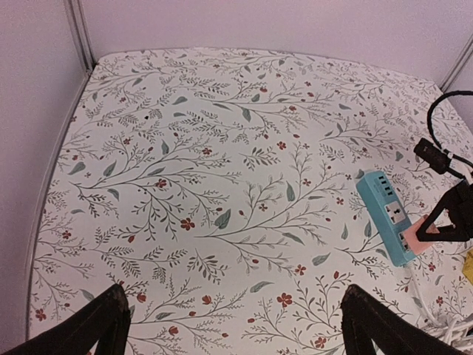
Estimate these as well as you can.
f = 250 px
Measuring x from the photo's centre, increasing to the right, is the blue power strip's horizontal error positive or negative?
Positive
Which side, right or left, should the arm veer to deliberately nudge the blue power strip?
Right
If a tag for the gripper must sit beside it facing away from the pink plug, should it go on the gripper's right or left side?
Left
